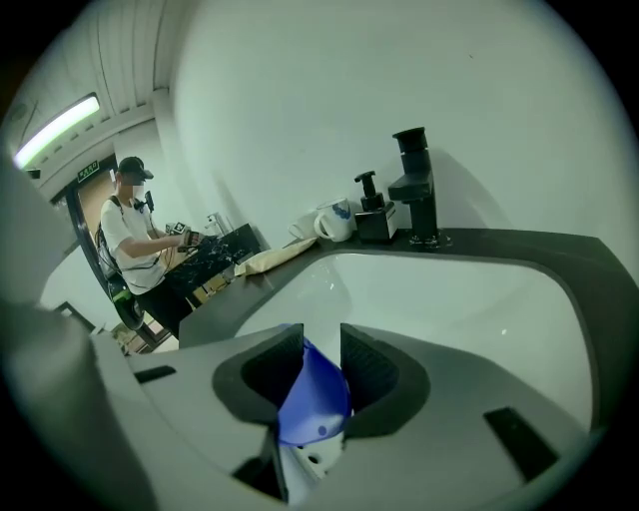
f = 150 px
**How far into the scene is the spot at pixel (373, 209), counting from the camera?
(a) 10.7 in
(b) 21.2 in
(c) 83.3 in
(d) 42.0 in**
(a) 10.7 in

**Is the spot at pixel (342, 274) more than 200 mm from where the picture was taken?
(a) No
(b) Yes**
(b) Yes

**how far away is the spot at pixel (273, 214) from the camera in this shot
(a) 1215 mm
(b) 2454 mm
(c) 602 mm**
(c) 602 mm

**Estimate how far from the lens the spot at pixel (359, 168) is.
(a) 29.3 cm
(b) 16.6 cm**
(a) 29.3 cm

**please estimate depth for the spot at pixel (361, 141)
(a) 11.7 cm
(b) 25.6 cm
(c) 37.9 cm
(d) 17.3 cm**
(b) 25.6 cm

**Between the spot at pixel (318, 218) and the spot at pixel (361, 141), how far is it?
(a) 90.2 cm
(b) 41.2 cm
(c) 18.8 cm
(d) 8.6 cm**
(c) 18.8 cm

